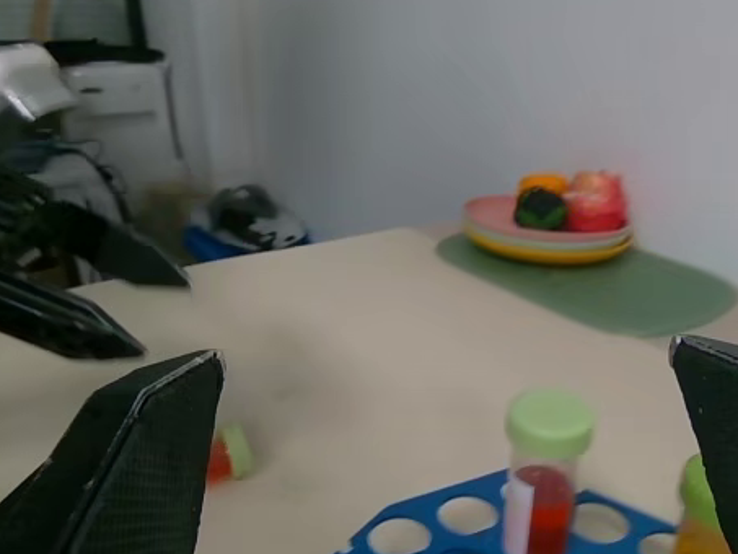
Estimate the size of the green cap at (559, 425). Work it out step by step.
True size ≈ 3.3 cm
Opposite edges: (507, 425), (593, 425)
Apparent size = 593 − 507 = 86 px
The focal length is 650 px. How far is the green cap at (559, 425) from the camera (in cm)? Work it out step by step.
Distance from the camera = focal length × true size / apparent size = 650 × 3.3 / 86 = 24.9 cm
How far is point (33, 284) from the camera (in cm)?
27.7
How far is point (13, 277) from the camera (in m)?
0.278
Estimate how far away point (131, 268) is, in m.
0.340
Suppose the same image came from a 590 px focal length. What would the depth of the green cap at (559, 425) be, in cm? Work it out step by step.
Distance from the camera = focal length × true size / apparent size = 590 × 3.3 / 86 = 22.6 cm
